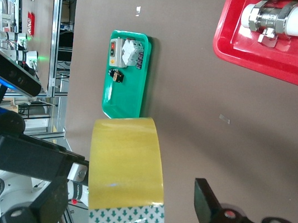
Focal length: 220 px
1. In gripper coordinates, how is the tape at (127,171) offset from the fingertips (millimetres)?
4 millimeters to the left, 11 millimeters up, 3 millimeters back
